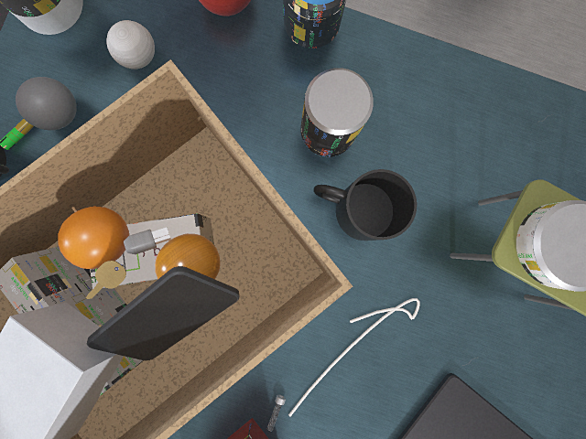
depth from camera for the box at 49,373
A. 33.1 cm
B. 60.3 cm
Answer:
A. 33.1 cm
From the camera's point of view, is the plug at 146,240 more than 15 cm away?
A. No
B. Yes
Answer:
B. Yes
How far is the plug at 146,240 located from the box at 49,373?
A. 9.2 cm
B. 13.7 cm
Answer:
B. 13.7 cm
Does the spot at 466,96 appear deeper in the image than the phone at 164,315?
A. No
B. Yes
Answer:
B. Yes
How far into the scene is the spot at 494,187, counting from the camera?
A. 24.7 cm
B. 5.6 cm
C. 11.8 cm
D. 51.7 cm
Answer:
D. 51.7 cm
